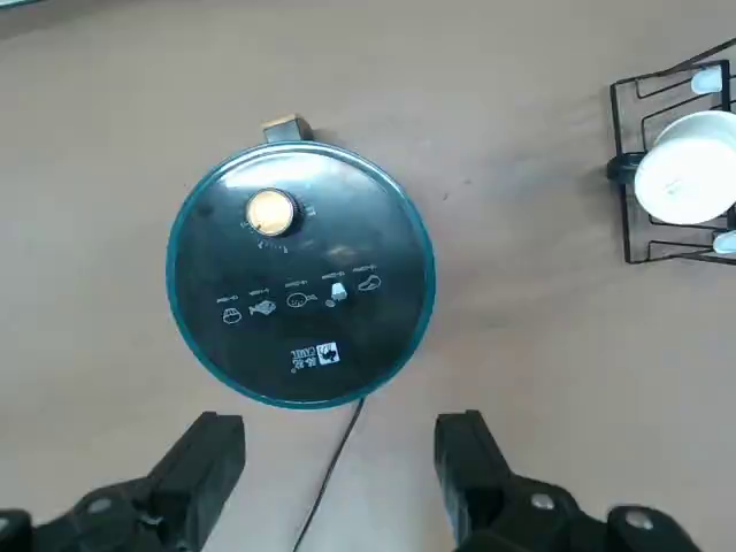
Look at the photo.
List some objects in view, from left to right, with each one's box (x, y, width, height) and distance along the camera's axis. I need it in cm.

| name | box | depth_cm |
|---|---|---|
| black wire dish rack | [607, 38, 129, 228] | 54.1 |
| white cup | [635, 110, 101, 114] | 42.0 |

